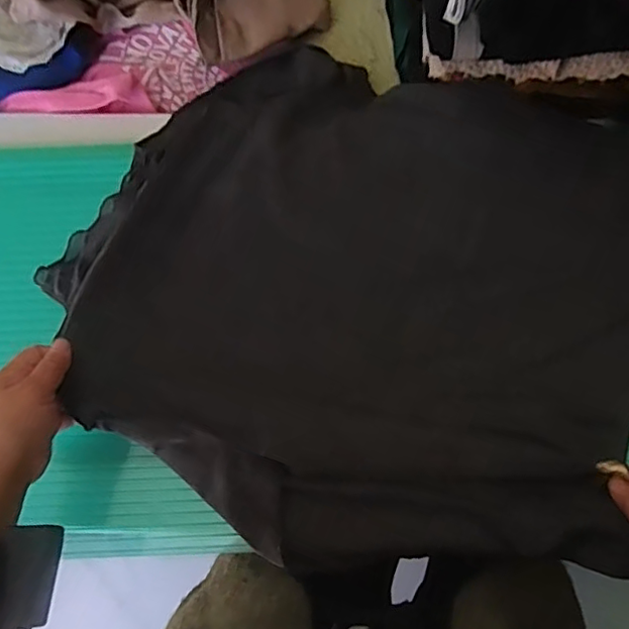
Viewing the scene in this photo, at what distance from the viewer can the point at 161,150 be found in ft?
1.997

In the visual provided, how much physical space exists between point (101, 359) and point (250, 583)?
229 millimetres

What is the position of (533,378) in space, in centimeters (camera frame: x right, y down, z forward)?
(20.2, 6.1, 49.5)

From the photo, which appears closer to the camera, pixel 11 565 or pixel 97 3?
pixel 11 565

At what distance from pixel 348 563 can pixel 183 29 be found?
1.970 feet

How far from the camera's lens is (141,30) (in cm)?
71.1

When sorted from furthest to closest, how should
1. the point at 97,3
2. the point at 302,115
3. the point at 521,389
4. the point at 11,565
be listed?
the point at 97,3 → the point at 302,115 → the point at 521,389 → the point at 11,565

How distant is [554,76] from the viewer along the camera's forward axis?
558mm

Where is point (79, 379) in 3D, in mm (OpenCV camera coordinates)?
(-192, 59, 487)

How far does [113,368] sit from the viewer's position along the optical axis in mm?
495

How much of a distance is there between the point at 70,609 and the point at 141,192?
723 mm

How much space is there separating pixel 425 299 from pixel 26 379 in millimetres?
343

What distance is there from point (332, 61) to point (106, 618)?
3.054ft

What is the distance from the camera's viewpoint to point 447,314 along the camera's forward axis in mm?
527

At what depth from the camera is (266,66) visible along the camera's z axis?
67.5 centimetres

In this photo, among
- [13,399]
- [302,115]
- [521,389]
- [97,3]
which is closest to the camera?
[13,399]

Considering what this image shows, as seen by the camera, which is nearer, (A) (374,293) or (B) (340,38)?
(A) (374,293)

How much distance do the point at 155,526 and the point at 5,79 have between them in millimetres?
500

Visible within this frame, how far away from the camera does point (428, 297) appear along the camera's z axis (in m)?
0.532

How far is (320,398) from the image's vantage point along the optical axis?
1.642 ft

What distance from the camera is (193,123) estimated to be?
24.78 inches

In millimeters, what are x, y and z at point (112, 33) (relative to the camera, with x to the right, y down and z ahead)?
(-217, -300, 711)

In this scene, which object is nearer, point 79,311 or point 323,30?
point 79,311
